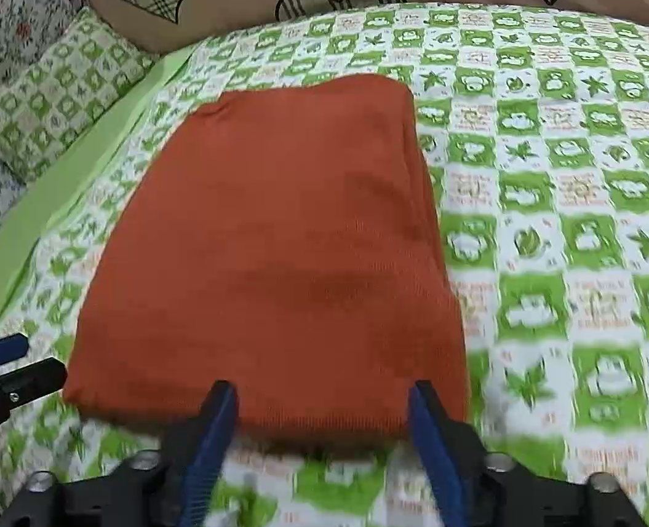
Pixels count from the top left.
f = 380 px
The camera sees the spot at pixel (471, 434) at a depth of 8.4cm.
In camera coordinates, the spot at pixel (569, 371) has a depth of 14.4cm.
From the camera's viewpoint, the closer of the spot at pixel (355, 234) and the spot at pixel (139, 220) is the spot at pixel (355, 234).
